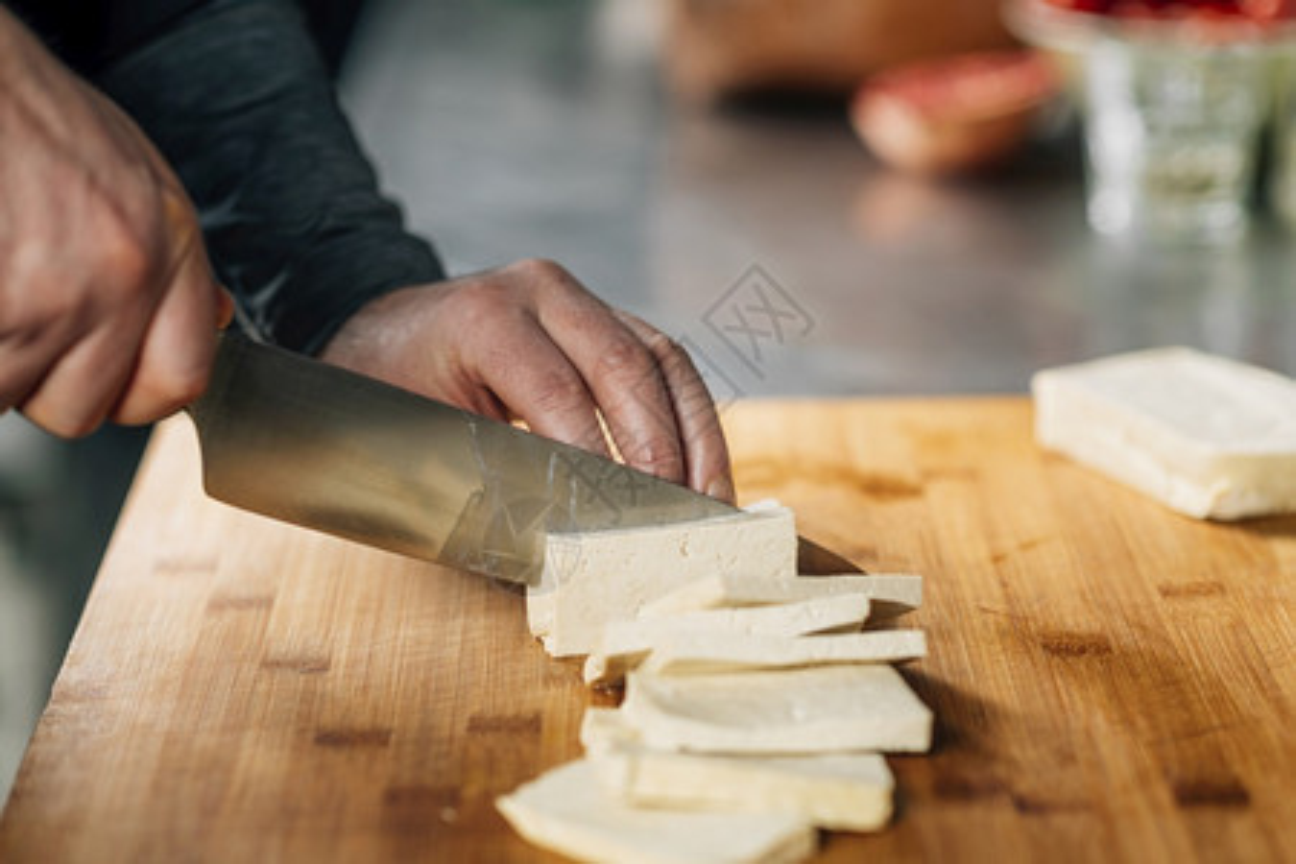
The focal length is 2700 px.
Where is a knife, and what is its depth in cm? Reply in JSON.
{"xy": [416, 470], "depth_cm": 72.0}
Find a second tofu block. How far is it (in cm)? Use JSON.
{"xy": [649, 571], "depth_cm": 71.0}
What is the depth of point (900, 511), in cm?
80.5
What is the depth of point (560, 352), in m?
0.74
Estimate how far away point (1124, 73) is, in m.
1.03
